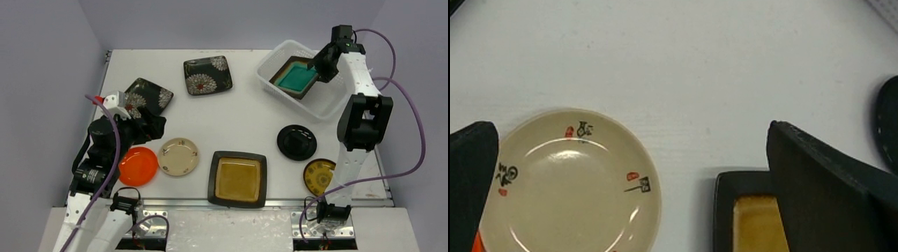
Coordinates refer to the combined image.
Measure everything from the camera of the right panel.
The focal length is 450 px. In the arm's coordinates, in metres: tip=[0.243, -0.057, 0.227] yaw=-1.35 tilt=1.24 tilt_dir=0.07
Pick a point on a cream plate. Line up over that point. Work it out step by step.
Cream plate: at (570, 202)
Where the gripper would land: (519, 190)
Error right in the picture ~ 0.042 m
Error up in the picture ~ -0.008 m
Picture right, in the arm's axes = (cos(yaw), sin(yaw)) = (cos(-1.35), sin(-1.35)) = (0.219, -0.976)
Picture up, in the arm's axes = (-sin(yaw), cos(yaw)) = (0.976, 0.219)
Move = error right * picture right + error up * picture up = 0.042 * (0.219, -0.976) + (-0.008) * (0.976, 0.219) = (0.001, -0.043) m
Target = tip + move = (0.243, -0.057) + (0.001, -0.043) = (0.244, -0.100) m
Distance to move = sqrt(0.001**2 + (-0.043)**2) = 0.043 m
Lined up to begin with (within 0.02 m)? 0.043 >= 0.02, so no
